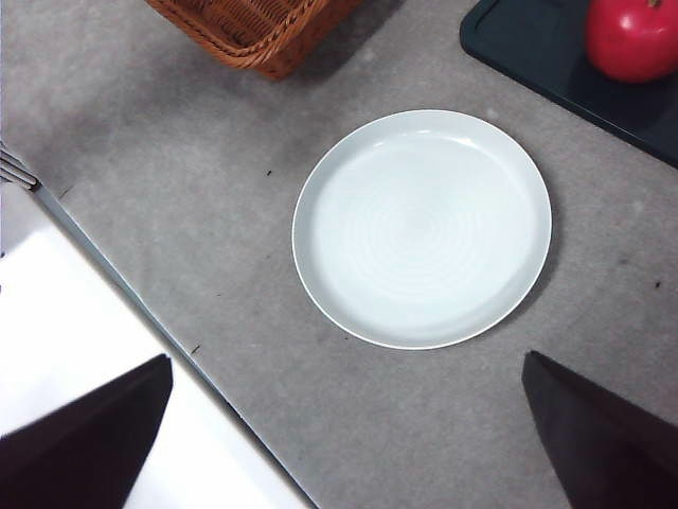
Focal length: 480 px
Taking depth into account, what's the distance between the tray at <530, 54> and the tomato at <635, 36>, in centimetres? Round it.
Approx. 9 centimetres
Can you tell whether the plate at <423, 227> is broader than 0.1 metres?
Yes
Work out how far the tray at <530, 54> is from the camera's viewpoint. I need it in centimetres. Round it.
Approx. 38 centimetres
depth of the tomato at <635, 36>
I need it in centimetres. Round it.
Approx. 30 centimetres
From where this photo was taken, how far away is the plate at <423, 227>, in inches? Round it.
Approx. 14 inches
